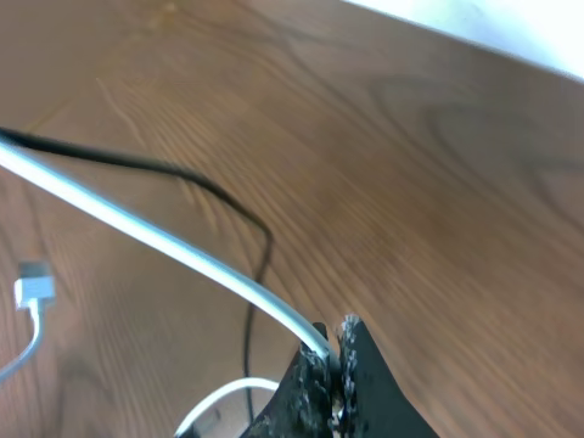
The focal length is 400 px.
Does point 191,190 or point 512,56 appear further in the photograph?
point 191,190

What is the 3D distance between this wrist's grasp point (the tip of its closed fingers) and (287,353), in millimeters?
267

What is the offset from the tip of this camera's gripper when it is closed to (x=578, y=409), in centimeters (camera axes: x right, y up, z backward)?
(18.0, -9.1, -14.8)

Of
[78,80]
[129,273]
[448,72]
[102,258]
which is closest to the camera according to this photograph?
[448,72]

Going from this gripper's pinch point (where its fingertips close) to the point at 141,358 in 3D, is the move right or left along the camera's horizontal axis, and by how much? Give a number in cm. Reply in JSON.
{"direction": "left", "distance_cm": 15.9}

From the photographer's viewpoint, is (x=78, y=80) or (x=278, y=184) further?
(x=78, y=80)

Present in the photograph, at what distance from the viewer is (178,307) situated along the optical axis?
42.3 centimetres

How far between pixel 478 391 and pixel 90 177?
0.577 meters

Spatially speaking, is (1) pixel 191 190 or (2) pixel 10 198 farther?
(2) pixel 10 198

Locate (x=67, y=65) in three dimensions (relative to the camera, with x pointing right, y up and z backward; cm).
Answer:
(-40.4, 28.0, -74.6)

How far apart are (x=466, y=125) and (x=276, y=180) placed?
20.9cm

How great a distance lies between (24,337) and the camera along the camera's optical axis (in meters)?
0.501

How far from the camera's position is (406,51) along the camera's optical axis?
46.1 cm

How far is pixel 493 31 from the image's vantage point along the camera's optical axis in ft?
1.280

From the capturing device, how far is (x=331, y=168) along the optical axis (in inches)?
16.74

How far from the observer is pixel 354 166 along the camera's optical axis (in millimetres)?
413

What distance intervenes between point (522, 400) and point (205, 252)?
32.8 centimetres

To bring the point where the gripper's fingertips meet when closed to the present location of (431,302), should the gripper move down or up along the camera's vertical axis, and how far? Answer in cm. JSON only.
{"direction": "down", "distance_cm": 3.4}

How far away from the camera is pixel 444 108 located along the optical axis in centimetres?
39.9

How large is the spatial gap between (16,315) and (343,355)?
1.915ft

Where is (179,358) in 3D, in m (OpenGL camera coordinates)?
(-0.108, -0.135, -0.393)

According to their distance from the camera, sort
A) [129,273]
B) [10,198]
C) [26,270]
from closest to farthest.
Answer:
[129,273]
[26,270]
[10,198]

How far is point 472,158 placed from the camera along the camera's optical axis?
0.359 meters

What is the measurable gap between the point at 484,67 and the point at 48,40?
2.335 feet

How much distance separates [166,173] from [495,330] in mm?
433

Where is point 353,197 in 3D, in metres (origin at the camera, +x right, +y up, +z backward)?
(0.063, 0.022, -0.395)

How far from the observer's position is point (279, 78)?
1.762ft
